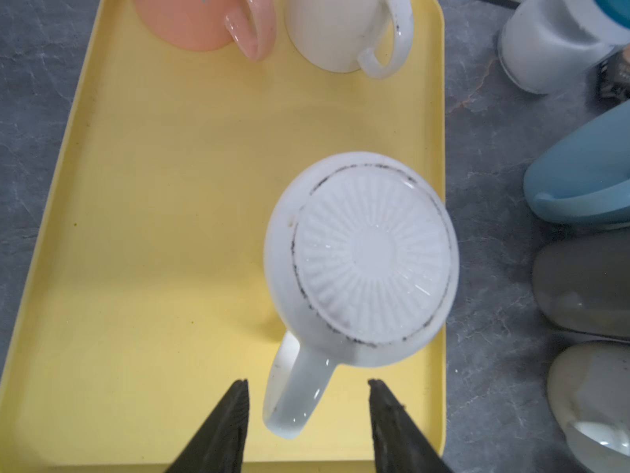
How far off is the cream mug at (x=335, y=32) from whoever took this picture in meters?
~0.193 meters
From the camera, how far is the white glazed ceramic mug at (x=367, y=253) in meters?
~0.114 meters
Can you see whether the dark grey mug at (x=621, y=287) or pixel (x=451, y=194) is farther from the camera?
Pixel (x=451, y=194)
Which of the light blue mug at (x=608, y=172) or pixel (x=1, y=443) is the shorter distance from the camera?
Pixel (x=1, y=443)
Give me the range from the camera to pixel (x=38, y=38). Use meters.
~0.185 meters
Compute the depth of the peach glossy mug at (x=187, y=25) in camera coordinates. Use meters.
~0.184 meters
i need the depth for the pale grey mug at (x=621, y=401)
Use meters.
~0.173 meters
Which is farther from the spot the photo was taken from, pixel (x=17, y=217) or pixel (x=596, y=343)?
Pixel (x=596, y=343)
